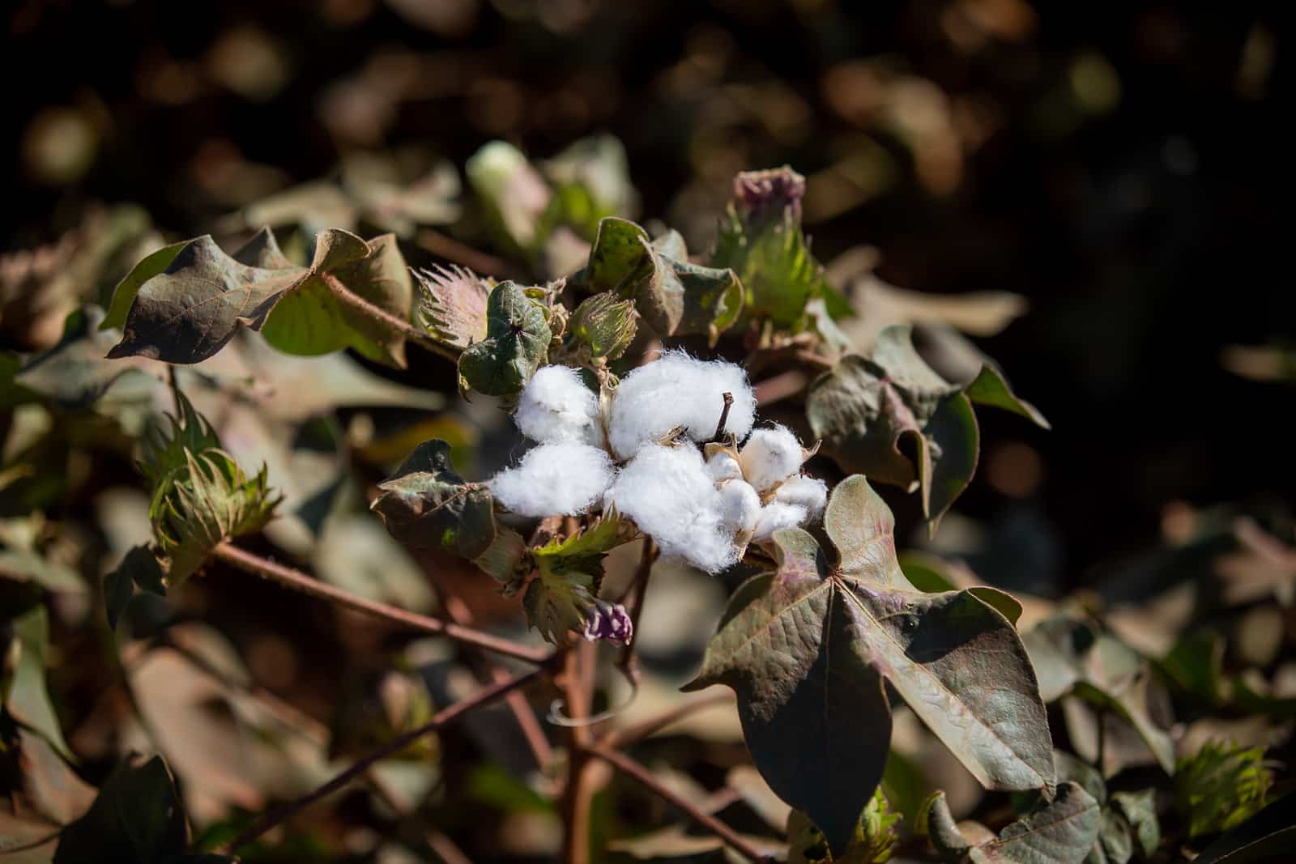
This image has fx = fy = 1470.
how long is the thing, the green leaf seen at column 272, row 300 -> Around 0.086 m
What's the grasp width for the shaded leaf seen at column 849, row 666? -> Around 0.095 m
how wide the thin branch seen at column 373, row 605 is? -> Around 0.004 m
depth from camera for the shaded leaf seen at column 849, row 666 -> Around 0.388 m
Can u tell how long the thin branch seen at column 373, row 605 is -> Around 0.107 m
